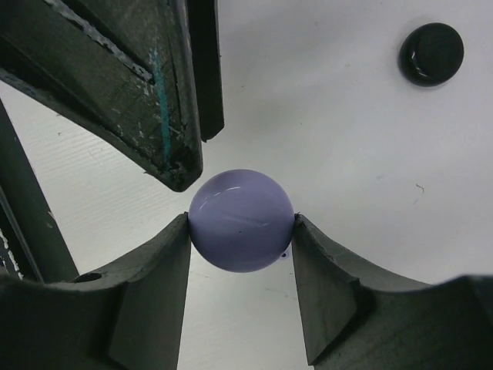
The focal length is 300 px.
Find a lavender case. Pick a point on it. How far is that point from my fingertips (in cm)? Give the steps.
Where the fingertips would meet: at (242, 220), depth ≈ 14.9 cm
Lavender case: at (243, 206), depth ≈ 12.7 cm
Forward = object depth - fingertip depth = 12.7 - 14.9 = -2.2 cm
Right of the fingertips ≈ 0.0 cm
Down from the fingertips ≈ -0.8 cm
Distance = sqrt(forward^2 + right^2 + down^2) = sqrt((-2.2)^2 + 0.0^2 + (-0.8)^2) = 2.3 cm
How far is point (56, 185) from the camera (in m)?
0.253
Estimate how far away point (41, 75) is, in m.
0.079
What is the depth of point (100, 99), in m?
0.083
